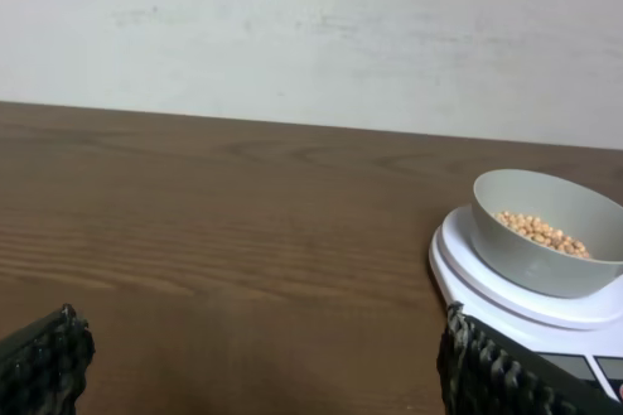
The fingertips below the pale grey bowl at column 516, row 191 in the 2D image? yes
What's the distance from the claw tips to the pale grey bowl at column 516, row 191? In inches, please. 13.4 in
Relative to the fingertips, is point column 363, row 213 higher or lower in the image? higher
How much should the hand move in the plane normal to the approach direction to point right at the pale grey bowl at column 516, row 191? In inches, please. 8.5 in to the right, 3.3 in down
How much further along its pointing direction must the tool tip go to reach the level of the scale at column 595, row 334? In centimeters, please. 14.1 cm
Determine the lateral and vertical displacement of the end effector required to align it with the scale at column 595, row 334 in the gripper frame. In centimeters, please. 22.9 cm to the right, 14.2 cm down
